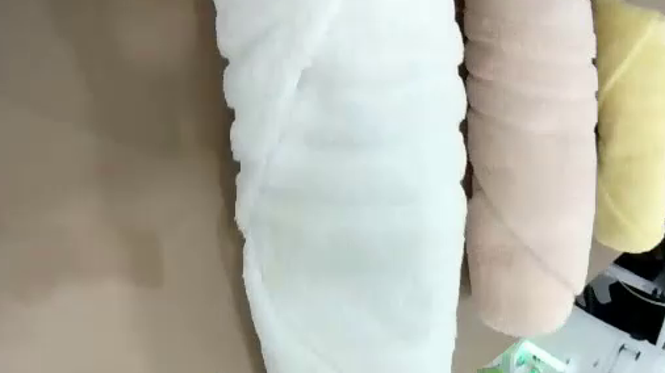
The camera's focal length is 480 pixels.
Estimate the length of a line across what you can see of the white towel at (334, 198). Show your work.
Physical span ≈ 8.2 cm
Opposite edges: (235, 210), (461, 184)
Span in pixels = sqrt((461 - 235)^2 + (210 - 184)^2) = 227 px
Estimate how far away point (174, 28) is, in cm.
15.5
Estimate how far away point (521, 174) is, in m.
0.243
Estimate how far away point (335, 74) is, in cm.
12.6
